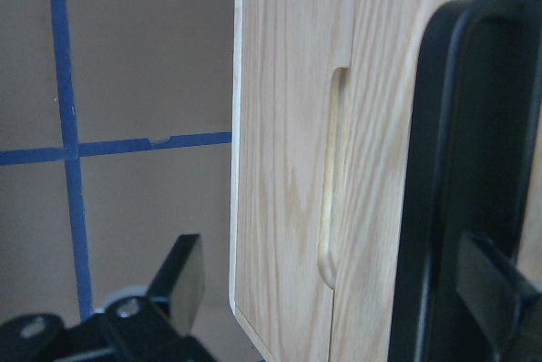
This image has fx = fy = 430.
Move the jaws to point at the elongated notch at 332,180: how far each way? (in centimeters) Use signs: + is left and down. (-0.5, -0.1)
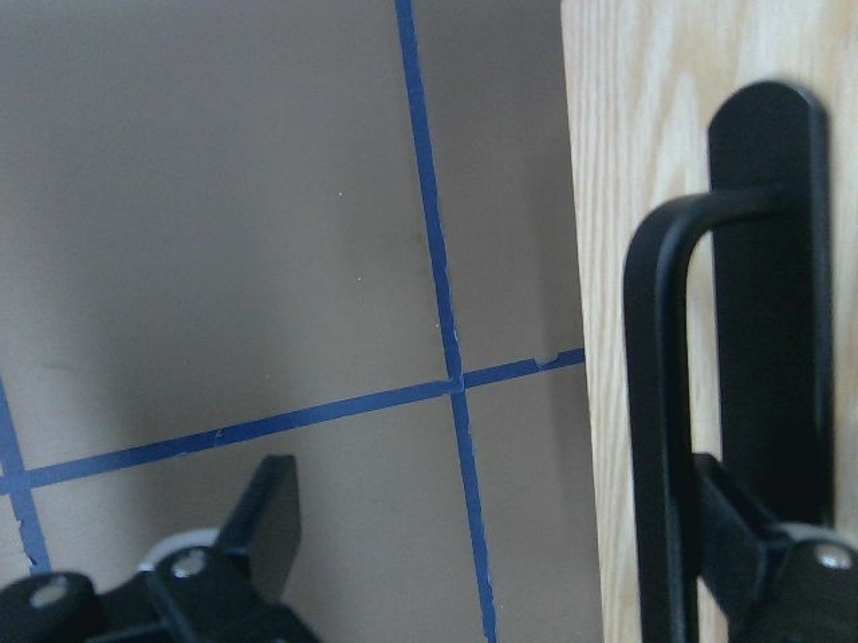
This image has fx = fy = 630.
Move the jaws to point at the handle at 657,442: how far each way? (in centimeters) Positive means left and down. (-3.6, -1.7)
